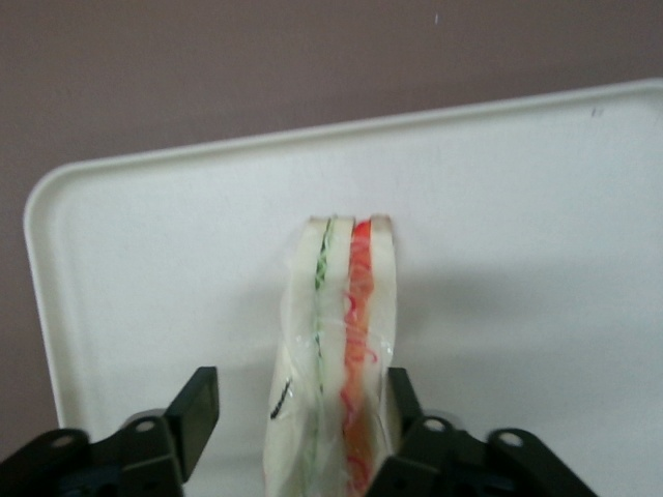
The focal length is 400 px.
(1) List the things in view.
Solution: A wrapped sandwich, a white tray, a brown surface and two black gripper fingers are in view.
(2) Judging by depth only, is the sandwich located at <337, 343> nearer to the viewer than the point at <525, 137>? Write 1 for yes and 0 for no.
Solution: 1
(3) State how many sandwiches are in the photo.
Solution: One sandwich
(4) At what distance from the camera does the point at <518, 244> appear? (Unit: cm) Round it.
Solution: about 23 centimetres
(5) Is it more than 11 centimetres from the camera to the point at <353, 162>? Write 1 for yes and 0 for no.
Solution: 1
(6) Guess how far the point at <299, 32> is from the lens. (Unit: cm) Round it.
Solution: about 23 centimetres
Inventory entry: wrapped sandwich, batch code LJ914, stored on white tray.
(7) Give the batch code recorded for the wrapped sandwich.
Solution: LJ914
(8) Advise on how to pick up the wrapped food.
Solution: Grip it gently by its sides so the soft bread isn't crushed.
